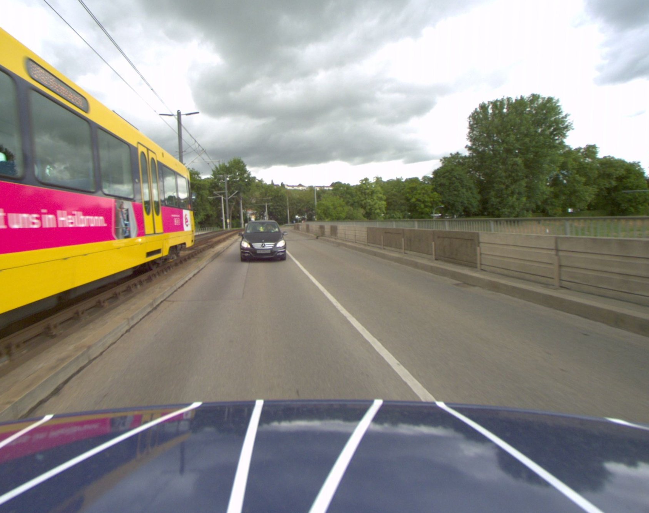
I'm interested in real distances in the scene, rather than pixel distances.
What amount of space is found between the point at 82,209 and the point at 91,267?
86 cm

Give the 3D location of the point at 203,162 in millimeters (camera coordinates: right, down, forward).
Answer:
(-8893, -6792, 23744)

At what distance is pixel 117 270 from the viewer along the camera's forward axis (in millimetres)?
5587

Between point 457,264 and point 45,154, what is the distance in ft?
33.7

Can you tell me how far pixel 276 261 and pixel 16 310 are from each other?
11.5 metres

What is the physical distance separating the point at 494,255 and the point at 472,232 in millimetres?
3653

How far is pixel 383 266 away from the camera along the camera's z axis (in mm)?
13029

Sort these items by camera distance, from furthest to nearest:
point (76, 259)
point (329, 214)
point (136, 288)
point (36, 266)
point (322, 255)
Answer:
point (329, 214) > point (322, 255) > point (136, 288) > point (76, 259) > point (36, 266)

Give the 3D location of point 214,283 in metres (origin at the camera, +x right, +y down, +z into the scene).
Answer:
(-3.06, 0.73, 9.30)

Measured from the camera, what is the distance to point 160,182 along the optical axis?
333 inches

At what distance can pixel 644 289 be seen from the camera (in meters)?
5.47

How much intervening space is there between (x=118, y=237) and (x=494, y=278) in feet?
25.3

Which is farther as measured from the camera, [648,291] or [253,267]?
[253,267]

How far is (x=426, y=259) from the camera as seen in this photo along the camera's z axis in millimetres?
11448

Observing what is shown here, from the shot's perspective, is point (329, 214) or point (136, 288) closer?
point (136, 288)

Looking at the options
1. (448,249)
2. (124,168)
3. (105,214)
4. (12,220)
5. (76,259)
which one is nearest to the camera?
(12,220)

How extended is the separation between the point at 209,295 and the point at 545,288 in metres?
6.52

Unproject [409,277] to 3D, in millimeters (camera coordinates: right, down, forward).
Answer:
(2253, 559, 10674)

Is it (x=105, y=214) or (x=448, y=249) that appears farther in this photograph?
(x=448, y=249)

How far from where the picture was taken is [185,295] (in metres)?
7.80

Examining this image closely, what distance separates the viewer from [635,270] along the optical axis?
5569 mm

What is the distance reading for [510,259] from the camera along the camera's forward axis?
310 inches

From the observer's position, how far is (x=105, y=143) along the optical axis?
17.5ft
